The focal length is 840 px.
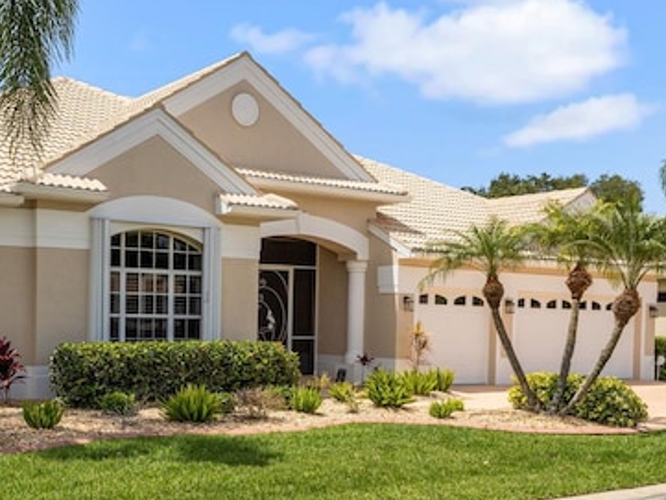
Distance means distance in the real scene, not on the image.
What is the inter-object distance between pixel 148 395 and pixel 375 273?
7.58m

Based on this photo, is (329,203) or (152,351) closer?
(152,351)

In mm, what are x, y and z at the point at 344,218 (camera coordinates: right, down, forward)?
(234, -714, 19231)

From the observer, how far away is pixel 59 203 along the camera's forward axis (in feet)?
44.9

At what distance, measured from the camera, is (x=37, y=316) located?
44.6 feet

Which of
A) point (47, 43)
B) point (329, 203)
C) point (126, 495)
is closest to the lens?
point (126, 495)

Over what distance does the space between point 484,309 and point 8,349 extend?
1207 cm

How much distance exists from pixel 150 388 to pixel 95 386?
979mm

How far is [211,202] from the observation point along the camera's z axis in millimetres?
15419

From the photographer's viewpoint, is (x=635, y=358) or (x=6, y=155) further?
(x=635, y=358)

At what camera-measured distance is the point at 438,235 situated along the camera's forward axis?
20.8m

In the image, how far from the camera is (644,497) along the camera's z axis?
1022cm

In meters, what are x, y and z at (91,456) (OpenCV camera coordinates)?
(-2.74, 2.35, 9.46)

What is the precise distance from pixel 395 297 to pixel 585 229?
19.2 ft

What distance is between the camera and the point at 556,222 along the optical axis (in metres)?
14.5

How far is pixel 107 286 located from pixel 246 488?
6470 mm

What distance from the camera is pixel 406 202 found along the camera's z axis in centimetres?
2114

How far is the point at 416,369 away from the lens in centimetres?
1841

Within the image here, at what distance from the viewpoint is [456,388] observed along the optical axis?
1925 centimetres

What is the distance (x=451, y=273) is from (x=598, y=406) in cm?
607

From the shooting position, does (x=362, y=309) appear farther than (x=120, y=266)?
Yes

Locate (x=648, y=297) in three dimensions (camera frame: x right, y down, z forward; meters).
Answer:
(8.62, 1.29, 24.61)

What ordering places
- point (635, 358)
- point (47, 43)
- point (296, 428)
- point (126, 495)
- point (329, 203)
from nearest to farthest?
point (126, 495) < point (47, 43) < point (296, 428) < point (329, 203) < point (635, 358)
